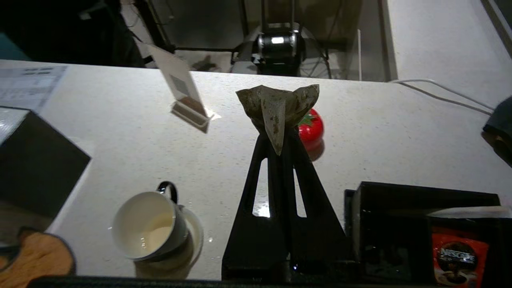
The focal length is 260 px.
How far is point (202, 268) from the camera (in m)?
0.396
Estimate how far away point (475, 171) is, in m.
0.422
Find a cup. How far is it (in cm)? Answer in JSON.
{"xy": [150, 231], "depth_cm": 40.8}
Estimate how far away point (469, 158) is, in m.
0.435
